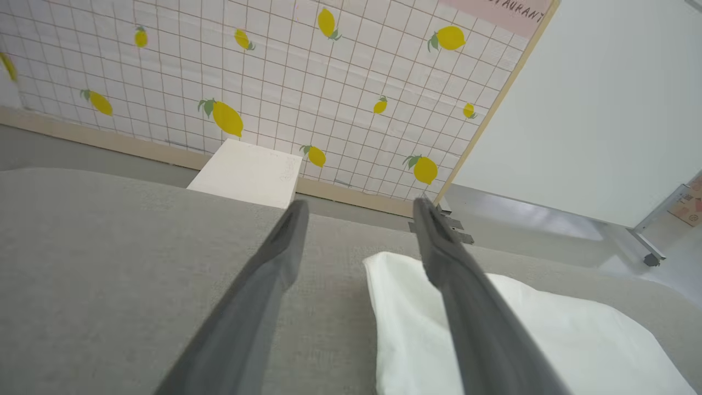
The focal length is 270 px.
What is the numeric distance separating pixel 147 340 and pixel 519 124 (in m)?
1.072

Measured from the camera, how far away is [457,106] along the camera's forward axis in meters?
0.694

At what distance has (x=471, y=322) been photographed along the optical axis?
65mm

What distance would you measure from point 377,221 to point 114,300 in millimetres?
712

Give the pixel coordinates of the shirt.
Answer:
[548, 340]

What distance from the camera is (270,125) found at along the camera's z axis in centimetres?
72.6

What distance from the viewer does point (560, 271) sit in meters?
0.370

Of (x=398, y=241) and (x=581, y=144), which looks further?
(x=581, y=144)

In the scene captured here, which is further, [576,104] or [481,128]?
[576,104]

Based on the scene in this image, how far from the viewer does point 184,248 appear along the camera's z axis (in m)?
0.232

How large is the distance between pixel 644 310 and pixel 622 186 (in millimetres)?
1030

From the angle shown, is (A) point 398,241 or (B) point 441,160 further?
(B) point 441,160

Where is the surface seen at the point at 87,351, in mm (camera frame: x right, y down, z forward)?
(-158, 100, 155)

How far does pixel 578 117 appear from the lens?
893mm

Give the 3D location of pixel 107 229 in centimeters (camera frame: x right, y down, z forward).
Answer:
(-20.7, 3.5, 22.7)

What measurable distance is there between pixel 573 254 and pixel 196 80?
1.430m

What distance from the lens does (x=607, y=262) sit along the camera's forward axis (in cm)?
107.9

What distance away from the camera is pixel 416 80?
658 millimetres
